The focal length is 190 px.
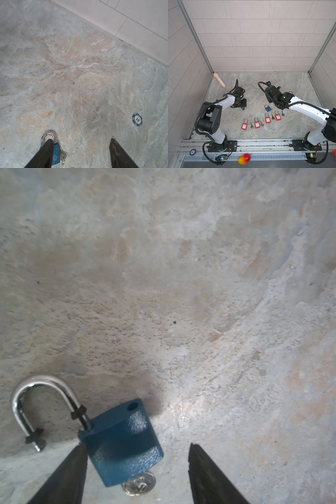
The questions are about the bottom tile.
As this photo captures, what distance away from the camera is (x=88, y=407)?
0.318ft

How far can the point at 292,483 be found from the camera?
17.0cm

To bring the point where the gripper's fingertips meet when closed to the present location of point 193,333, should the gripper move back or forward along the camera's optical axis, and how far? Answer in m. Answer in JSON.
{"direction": "forward", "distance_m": 0.024}

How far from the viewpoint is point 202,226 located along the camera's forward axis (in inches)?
4.15

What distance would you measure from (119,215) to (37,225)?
0.121ft

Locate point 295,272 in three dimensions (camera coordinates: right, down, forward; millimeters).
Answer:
(76, -36, 132)

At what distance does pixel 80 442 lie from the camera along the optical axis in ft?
0.289

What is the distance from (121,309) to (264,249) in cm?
8.9

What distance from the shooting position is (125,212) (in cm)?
9.0

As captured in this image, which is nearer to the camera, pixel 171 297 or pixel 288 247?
pixel 171 297

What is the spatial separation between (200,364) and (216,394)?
2.4cm

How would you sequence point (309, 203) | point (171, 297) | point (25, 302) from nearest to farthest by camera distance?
point (25, 302) < point (171, 297) < point (309, 203)

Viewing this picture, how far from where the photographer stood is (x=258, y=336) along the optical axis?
0.131 m

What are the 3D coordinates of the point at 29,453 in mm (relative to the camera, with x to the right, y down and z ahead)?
(-76, 60, 89)

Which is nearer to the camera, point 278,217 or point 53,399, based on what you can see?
point 53,399

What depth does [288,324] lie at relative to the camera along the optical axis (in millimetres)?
138

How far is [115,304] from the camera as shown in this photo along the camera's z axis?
0.095m

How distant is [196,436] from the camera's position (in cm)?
12.7

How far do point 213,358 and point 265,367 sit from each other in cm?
4.1

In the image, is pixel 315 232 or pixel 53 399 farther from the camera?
pixel 315 232

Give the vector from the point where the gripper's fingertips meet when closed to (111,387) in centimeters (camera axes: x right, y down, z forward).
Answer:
(-1.6, -2.9, 1.1)

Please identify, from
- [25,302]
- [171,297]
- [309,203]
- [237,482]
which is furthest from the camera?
[237,482]

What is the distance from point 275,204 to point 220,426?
5.07 inches

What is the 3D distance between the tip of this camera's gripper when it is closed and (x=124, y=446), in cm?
0.8

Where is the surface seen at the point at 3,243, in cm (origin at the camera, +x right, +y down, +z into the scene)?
(-7.2, -3.8, 7.3)

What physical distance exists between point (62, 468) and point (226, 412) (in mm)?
104

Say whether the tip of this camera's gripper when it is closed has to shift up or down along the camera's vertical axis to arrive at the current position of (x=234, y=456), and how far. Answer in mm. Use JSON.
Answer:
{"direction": "down", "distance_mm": 26}
